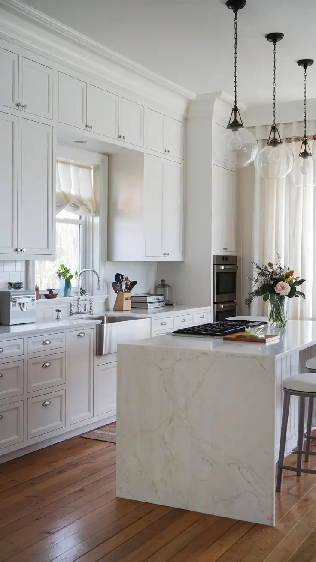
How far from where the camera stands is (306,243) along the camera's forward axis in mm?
6047

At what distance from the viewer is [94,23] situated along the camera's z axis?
158 inches

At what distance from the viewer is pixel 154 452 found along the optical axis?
3.10 m

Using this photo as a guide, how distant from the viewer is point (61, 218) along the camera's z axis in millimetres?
5113

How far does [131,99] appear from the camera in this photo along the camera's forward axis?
16.9ft

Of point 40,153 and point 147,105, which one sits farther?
point 147,105

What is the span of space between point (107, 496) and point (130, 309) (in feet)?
8.03

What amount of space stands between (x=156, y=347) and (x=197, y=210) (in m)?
3.16

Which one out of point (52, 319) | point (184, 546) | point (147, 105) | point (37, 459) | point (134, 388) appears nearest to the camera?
point (184, 546)

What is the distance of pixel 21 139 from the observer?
13.1 feet

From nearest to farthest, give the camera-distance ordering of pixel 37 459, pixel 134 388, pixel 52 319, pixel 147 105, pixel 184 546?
pixel 184 546
pixel 134 388
pixel 37 459
pixel 52 319
pixel 147 105

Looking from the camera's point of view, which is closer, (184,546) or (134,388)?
(184,546)

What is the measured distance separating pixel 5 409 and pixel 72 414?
0.72m

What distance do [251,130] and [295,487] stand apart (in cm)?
420

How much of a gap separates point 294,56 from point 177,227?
2048mm

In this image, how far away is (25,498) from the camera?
318 centimetres

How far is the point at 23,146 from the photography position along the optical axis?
13.2 ft

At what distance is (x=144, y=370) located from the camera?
10.2 ft

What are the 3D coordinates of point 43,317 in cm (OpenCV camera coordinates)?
(-94, 30, 470)

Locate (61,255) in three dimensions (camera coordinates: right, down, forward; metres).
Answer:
(-0.86, -0.23, 5.14)

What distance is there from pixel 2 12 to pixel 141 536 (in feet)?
10.7

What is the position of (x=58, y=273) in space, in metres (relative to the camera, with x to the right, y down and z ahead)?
(-0.87, -0.07, 4.98)

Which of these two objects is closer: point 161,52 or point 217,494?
point 217,494
